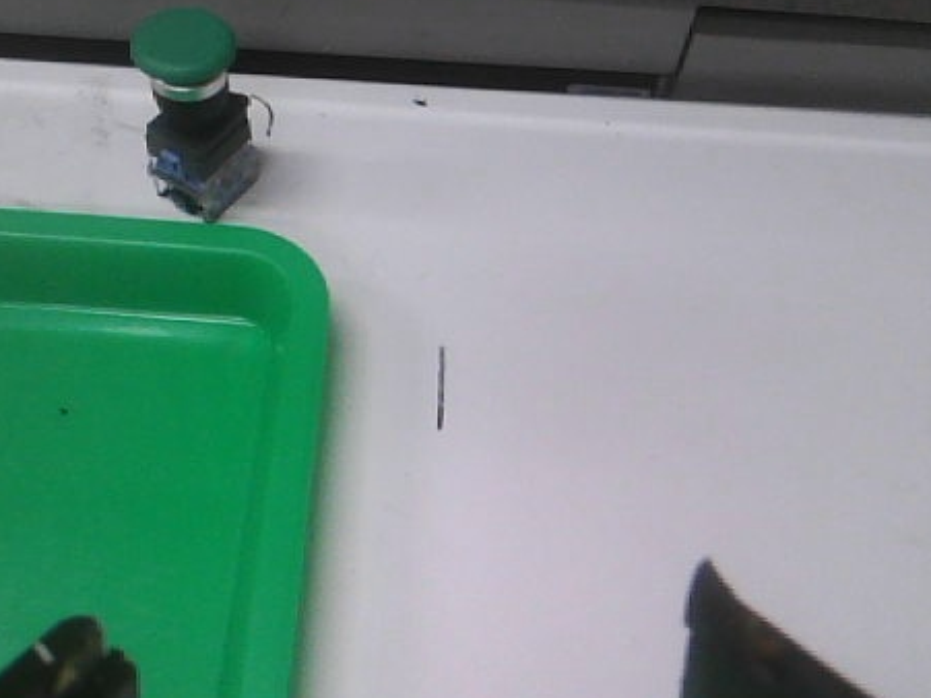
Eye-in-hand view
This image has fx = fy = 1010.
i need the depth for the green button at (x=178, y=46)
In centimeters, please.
Depth: 36.7 cm.
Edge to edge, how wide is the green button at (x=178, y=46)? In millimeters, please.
I'd estimate 37 mm.
